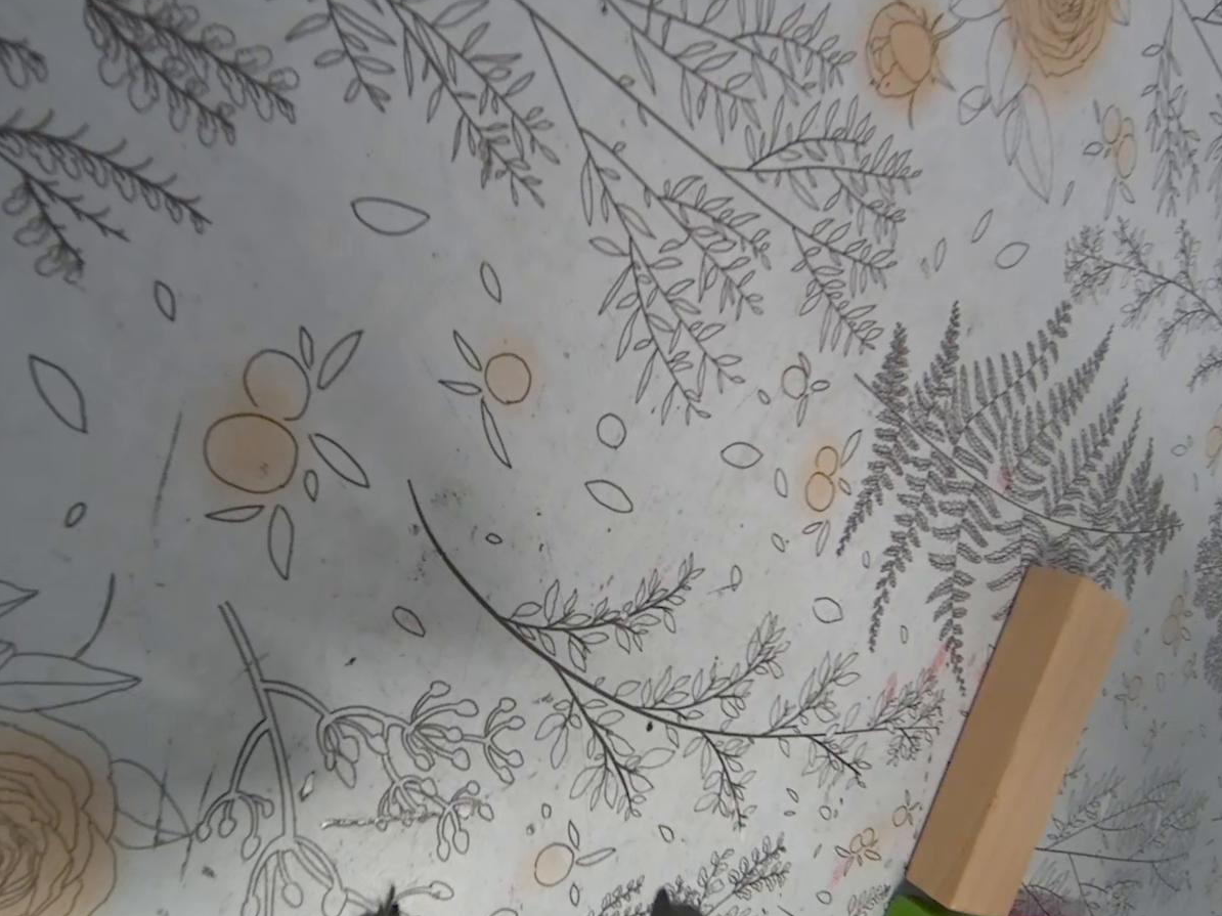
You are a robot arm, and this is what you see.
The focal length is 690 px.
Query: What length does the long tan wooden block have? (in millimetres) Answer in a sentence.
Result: The real-world length of the long tan wooden block comes to approximately 87 mm.
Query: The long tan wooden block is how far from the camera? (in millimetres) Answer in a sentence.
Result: The long tan wooden block appears at a camera distance of 177 mm.
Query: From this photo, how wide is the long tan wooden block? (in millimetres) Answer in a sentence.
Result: Edge to edge, the long tan wooden block spans 30 mm.
